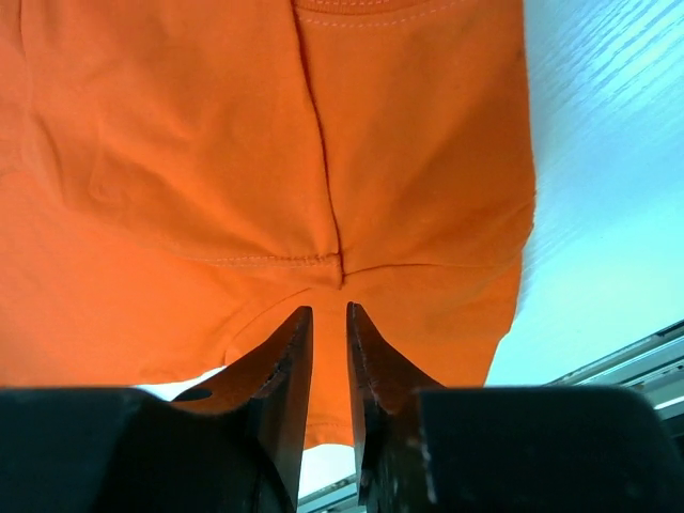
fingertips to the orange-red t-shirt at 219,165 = 9.3 centimeters
